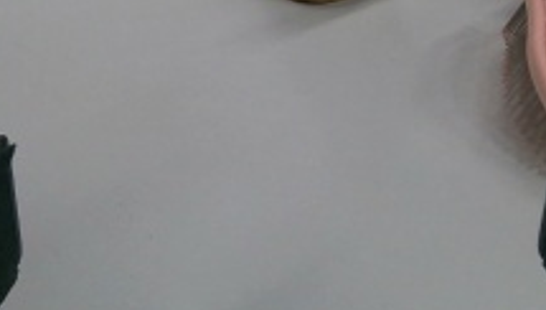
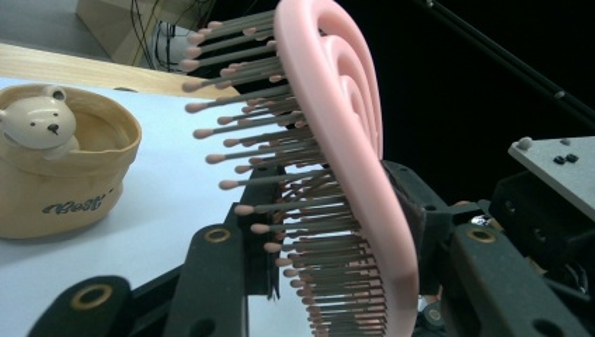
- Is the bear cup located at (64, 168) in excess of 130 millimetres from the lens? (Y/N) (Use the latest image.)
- Y
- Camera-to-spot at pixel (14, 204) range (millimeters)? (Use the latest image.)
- 173 millimetres
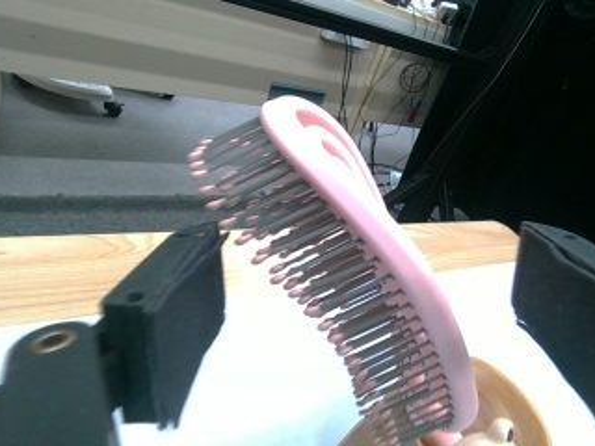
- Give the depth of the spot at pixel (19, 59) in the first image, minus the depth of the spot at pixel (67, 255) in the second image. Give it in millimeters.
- 46 millimetres
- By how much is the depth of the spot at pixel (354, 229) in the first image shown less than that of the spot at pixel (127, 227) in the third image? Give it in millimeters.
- 1020 millimetres
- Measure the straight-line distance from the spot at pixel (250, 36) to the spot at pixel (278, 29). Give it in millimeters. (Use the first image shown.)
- 19 millimetres
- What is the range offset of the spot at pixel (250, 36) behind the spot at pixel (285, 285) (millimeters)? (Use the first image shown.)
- 108 millimetres
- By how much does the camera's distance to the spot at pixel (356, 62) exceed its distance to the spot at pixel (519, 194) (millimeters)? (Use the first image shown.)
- 55 millimetres
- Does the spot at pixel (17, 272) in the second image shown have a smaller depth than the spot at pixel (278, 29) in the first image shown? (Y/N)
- Y
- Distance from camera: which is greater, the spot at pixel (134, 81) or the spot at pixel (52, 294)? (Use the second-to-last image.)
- The spot at pixel (134, 81)
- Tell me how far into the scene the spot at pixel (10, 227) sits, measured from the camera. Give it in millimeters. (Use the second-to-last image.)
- 181 millimetres
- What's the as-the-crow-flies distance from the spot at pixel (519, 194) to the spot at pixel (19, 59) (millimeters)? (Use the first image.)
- 228 millimetres
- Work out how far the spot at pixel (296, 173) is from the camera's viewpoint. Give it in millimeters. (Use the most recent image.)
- 75 millimetres
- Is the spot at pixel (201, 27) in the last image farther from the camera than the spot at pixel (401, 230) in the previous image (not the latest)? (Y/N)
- Y
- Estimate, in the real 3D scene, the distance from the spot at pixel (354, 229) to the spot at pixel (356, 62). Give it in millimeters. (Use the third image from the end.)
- 113 millimetres
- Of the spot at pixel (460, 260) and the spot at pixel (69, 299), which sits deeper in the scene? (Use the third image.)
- The spot at pixel (460, 260)
